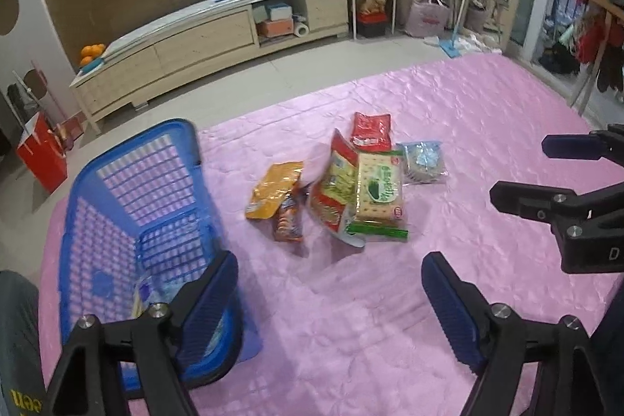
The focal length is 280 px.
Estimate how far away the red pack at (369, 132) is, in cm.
42.0
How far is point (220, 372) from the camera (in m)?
0.124
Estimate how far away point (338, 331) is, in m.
0.246
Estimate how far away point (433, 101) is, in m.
0.470
